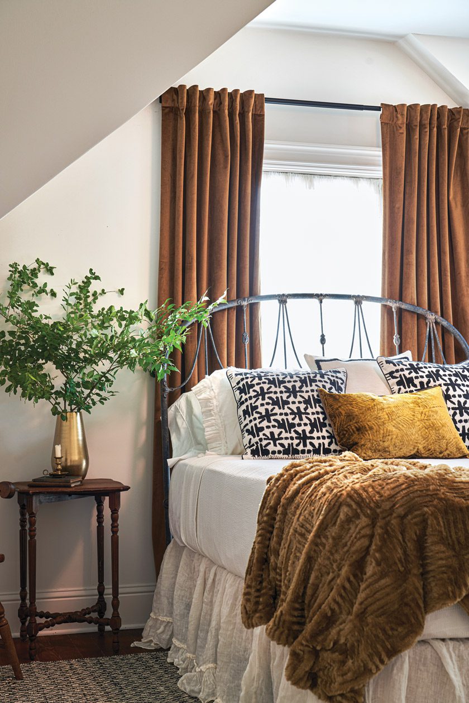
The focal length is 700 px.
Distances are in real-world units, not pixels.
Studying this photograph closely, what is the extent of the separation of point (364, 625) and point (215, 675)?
3.24 ft

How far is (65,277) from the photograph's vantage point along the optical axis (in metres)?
3.21

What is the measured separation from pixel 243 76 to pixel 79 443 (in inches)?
79.2

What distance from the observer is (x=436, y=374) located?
2922mm

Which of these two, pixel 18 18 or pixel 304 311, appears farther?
pixel 304 311

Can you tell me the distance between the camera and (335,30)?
3.60 meters

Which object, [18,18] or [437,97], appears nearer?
[18,18]

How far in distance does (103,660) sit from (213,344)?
1.44 meters

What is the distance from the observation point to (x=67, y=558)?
311 centimetres

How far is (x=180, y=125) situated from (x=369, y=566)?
249 cm

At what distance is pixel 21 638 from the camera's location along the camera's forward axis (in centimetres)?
290

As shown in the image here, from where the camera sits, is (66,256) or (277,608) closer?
(277,608)

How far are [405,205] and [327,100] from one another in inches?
26.8

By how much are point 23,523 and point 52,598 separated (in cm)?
43

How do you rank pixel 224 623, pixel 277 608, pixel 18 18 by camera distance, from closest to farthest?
pixel 18 18
pixel 277 608
pixel 224 623

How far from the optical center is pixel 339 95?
3641 millimetres

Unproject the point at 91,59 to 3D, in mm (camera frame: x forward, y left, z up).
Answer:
(1652, 339, 693)

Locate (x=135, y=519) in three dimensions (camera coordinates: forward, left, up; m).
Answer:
(3.21, 0.45, -0.77)

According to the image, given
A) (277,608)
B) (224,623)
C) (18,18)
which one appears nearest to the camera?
(18,18)

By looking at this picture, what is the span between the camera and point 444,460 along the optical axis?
101 inches

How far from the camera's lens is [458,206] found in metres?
3.67

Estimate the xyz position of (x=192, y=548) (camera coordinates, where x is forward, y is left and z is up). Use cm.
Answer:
(268, 16, -76)

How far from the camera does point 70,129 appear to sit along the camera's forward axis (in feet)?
6.97
